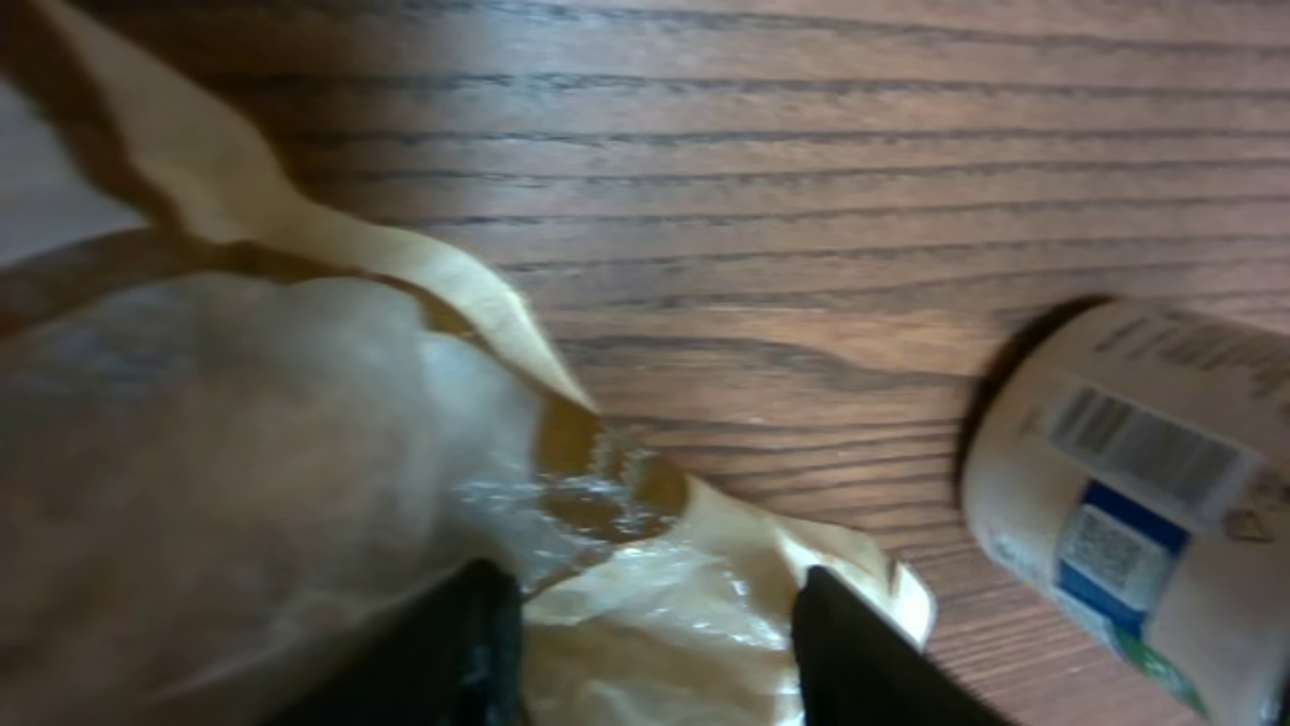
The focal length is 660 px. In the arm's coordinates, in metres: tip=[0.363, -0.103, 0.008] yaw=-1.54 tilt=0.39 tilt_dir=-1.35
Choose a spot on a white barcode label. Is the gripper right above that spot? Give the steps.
White barcode label: pixel (1184, 470)
Going straight down, the gripper lands at: (623, 564)
Offset right in the picture ≈ 0.088 m
Offset up in the picture ≈ 0.012 m
Picture right, in the arm's axes = (cos(yaw), sin(yaw)) = (cos(-1.54), sin(-1.54)) = (0.031, -1.000)
Picture up, in the arm's axes = (-sin(yaw), cos(yaw)) = (1.000, 0.031)
Move = offset right * picture right + offset up * picture up = 0.088 * (0.031, -1.000) + 0.012 * (1.000, 0.031) = (0.015, -0.088) m
Goal = tip + move = (0.363, -0.103) + (0.015, -0.088) = (0.378, -0.191) m
Length of the move = sqrt(0.015^2 + (-0.088)^2) = 0.089 m
Lined up (within 0.02 m)? 0.089 >= 0.02, so no
